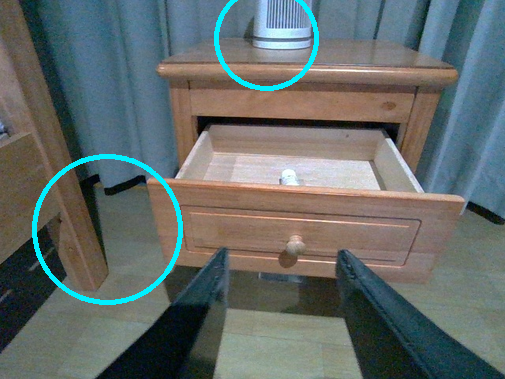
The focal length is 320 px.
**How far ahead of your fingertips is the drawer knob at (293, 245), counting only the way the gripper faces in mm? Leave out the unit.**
212

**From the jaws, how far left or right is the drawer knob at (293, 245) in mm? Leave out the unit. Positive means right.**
40

